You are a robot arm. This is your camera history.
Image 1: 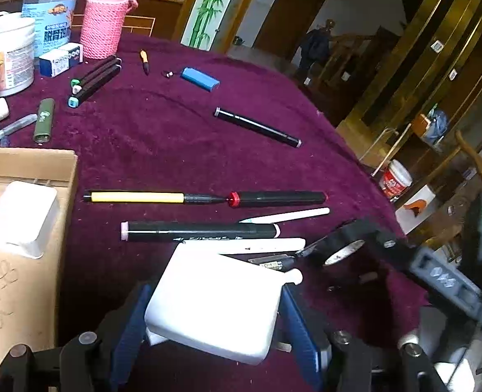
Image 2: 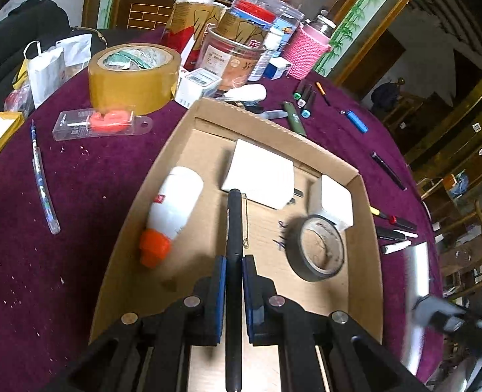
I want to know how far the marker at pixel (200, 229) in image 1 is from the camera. 8.1 inches
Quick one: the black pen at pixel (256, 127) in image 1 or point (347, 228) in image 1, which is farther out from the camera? The black pen at pixel (256, 127) in image 1
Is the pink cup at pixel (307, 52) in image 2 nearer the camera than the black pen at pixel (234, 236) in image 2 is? No
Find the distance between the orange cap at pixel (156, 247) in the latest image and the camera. 4.5 inches
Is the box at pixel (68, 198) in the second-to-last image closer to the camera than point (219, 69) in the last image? Yes
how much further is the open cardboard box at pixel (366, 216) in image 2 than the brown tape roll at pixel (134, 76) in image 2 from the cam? 1.7 inches
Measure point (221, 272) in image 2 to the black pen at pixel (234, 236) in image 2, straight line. 1.3 inches
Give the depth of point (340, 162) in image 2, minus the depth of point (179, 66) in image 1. -10.0 inches
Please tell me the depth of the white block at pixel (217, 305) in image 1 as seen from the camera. 4.1 inches
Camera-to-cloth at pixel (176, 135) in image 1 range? 11.8 inches
